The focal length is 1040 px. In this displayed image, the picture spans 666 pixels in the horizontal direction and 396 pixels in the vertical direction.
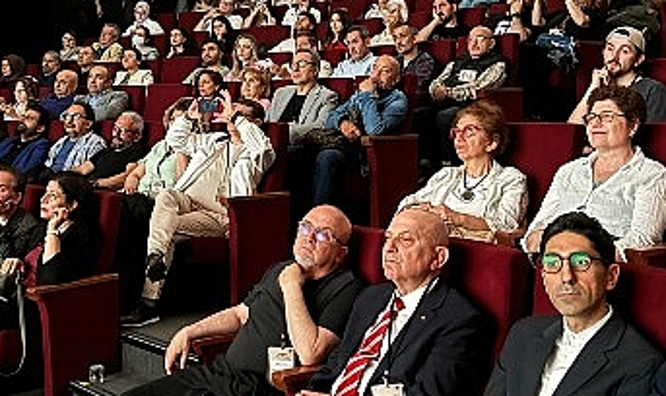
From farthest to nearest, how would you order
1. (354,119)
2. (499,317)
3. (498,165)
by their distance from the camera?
(354,119), (498,165), (499,317)

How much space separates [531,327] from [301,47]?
2.42 meters

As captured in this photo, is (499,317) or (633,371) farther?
(499,317)

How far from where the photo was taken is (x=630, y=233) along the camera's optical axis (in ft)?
6.22

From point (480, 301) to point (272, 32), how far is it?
3340 mm

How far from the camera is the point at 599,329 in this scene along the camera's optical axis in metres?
1.36

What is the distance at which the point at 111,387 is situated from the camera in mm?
2298

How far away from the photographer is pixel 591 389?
4.32ft

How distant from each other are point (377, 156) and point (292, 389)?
117 cm

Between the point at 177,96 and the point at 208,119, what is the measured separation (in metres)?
0.58

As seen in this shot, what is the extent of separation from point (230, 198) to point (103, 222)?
0.34m

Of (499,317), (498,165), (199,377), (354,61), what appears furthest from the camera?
(354,61)

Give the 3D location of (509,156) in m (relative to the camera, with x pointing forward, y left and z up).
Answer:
(2.29, -0.39, 0.09)

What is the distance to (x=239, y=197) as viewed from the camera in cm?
245

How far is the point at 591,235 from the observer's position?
1.36 metres

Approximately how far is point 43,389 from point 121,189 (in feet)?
2.33

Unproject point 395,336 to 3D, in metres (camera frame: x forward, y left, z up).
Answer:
(1.62, -0.10, -0.21)

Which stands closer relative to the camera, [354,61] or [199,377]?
[199,377]

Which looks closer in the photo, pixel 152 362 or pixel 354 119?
pixel 152 362

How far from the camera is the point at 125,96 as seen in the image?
375 centimetres

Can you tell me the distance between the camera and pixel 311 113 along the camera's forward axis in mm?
3154

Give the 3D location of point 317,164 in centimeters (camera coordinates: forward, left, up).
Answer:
(289, 4, 9)

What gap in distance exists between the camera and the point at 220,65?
13.6 ft
